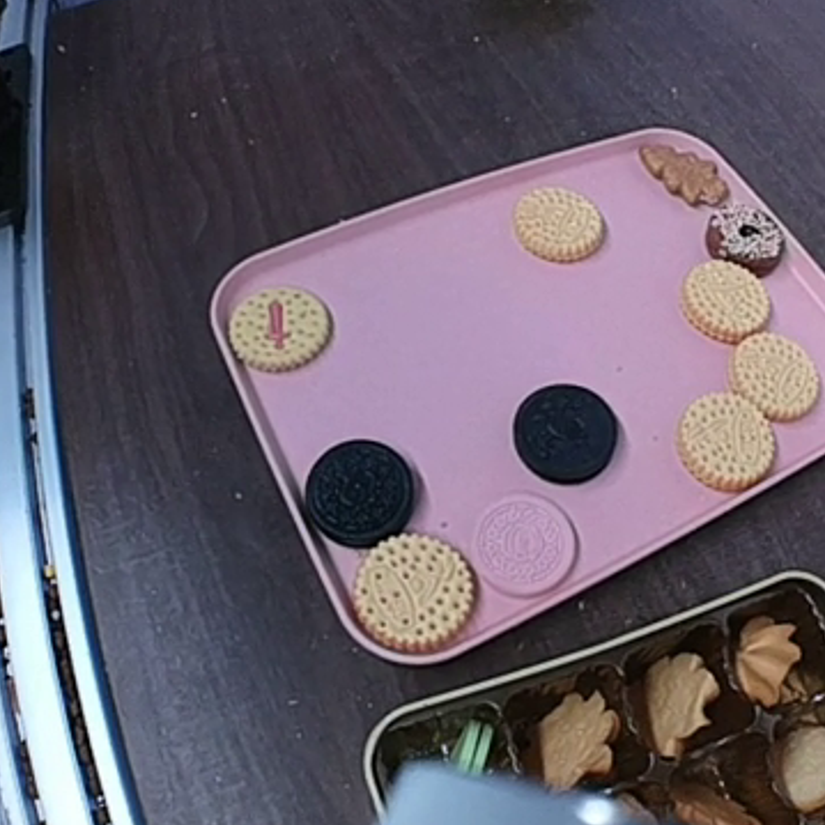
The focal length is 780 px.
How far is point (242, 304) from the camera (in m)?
0.365
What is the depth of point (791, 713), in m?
0.266
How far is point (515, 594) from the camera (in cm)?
31.3
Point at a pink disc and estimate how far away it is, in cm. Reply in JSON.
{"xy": [525, 545], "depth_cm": 32.3}
